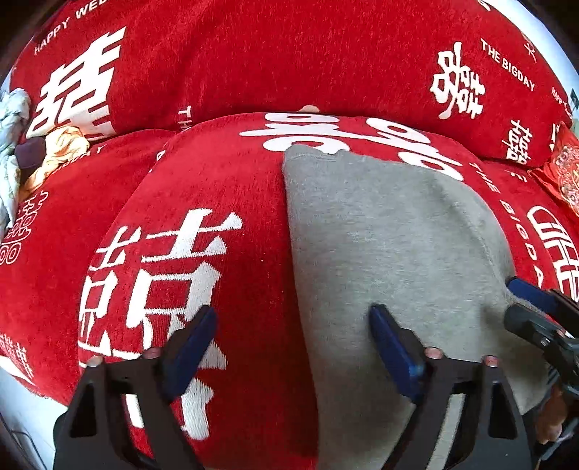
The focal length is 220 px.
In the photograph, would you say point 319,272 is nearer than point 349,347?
No

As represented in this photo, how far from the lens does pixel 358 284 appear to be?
118 millimetres

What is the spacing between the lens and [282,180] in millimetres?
234

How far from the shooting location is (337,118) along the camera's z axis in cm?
38.4

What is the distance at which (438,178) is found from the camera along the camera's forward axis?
0.618 feet

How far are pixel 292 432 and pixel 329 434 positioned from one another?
0.05m

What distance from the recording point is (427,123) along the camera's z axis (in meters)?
0.39

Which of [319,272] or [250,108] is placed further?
[250,108]

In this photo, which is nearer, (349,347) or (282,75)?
(349,347)

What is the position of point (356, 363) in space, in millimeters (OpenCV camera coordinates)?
(31, 56, 94)

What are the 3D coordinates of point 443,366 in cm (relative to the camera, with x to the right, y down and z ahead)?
(5.7, 4.5, 6.1)

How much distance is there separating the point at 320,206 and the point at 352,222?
0.03m

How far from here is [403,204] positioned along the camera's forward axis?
0.540 feet

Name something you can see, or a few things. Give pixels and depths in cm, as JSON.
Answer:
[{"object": "grey garment", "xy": [391, 235], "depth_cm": 14.1}, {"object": "red sofa cover", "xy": [224, 188], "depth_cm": 22.4}]

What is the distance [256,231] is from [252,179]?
0.250 ft

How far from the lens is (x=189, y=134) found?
0.33 metres

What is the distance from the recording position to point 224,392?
0.13 meters

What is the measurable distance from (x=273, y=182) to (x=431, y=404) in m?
0.23
